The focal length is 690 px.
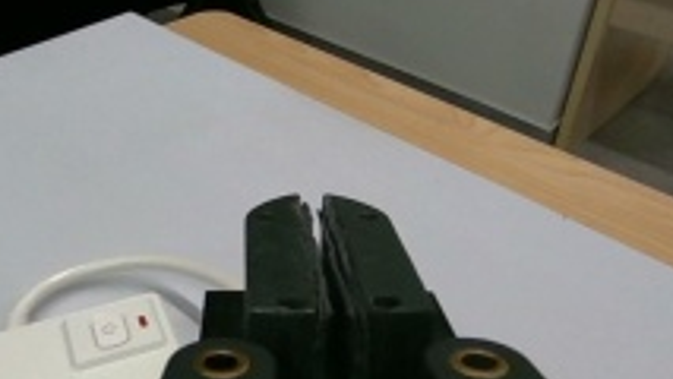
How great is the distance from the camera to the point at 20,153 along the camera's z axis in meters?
0.406

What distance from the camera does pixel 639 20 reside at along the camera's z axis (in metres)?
1.321

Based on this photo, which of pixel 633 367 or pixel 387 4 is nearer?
pixel 633 367

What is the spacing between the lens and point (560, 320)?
0.330m

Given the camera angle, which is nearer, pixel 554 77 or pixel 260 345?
pixel 260 345

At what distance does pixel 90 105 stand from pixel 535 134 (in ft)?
3.947

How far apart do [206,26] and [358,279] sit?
57.4 cm

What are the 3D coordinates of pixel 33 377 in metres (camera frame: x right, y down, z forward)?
(-0.115, 0.072, 0.247)

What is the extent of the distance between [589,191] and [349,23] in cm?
126.5

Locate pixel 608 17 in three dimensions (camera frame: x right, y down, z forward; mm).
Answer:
(495, -317, 1346)

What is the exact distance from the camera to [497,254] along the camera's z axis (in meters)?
0.364

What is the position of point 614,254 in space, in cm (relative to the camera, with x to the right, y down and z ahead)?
(14.1, 3.4, 37.1)

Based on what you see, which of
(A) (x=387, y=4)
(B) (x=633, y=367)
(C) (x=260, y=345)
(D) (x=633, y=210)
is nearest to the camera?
(C) (x=260, y=345)

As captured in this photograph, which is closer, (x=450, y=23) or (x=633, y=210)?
(x=633, y=210)

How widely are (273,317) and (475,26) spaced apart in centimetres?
146.9

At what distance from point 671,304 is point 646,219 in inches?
3.70

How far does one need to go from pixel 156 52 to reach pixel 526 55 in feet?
3.489

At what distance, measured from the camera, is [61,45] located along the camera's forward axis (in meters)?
0.532

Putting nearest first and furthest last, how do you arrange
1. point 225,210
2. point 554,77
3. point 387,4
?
point 225,210 < point 554,77 < point 387,4

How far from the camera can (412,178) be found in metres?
0.414

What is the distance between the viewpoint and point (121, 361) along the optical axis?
0.843ft

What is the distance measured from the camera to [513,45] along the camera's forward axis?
4.757 feet

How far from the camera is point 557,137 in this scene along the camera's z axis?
1490mm
